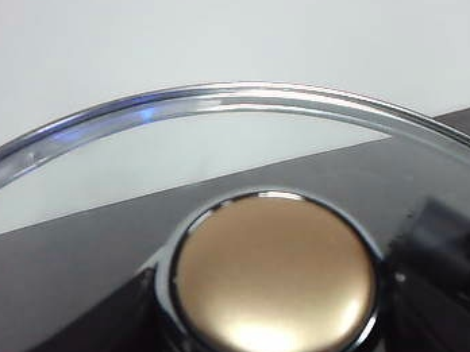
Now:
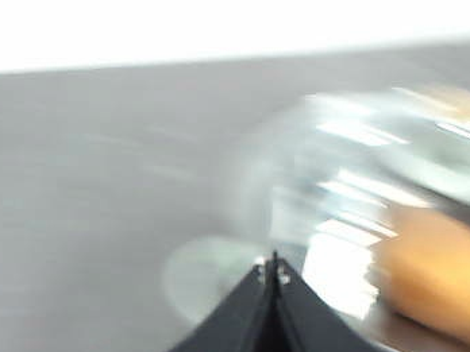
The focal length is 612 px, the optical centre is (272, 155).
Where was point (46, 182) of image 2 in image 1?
hidden
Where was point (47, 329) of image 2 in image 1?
out of view
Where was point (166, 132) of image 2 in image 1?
hidden
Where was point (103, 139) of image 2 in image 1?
hidden
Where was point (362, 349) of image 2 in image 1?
on the gripper
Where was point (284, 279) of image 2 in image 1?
on the gripper
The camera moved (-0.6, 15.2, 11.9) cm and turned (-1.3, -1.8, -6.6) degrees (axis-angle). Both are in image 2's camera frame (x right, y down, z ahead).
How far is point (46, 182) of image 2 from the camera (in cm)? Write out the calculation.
Match in image 1: hidden, so can't triangulate
Depth ≈ 57.3 cm
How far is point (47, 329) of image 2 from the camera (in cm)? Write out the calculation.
Match in image 1: out of view, so can't triangulate
Depth ≈ 42.7 cm
